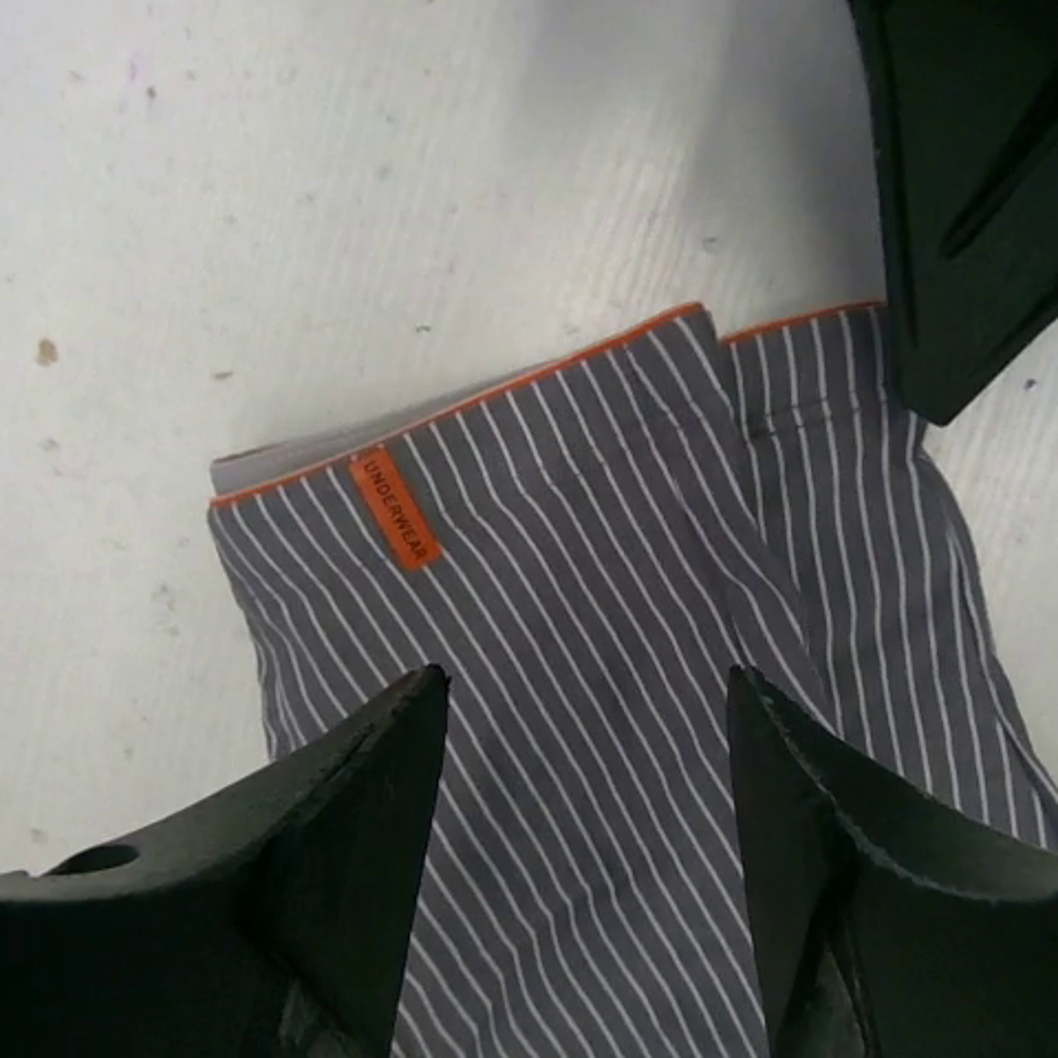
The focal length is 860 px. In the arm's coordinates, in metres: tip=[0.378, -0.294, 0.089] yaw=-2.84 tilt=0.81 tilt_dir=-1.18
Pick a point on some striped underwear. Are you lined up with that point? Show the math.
Striped underwear: pixel (675, 505)
Going straight down, the gripper lands at: (625, 624)
Error right in the image ≈ 0.012 m
Error up in the image ≈ 0.030 m
Image right, in the arm's axes = (cos(yaw), sin(yaw)) = (cos(-2.84), sin(-2.84)) = (-0.955, -0.297)
Image up, in the arm's axes = (-sin(yaw), cos(yaw)) = (0.297, -0.955)
Move = error right × image right + error up × image up = 0.012 × (-0.955, -0.297) + 0.030 × (0.297, -0.955) = (-0.003, -0.032) m
Goal = tip + move = (0.378, -0.294) + (-0.003, -0.032) = (0.375, -0.326) m
Length of the move = √((-0.003)² + (-0.032)²) = 0.032 m
Lined up (within 0.02 m)? 0.032 ≥ 0.02, so no
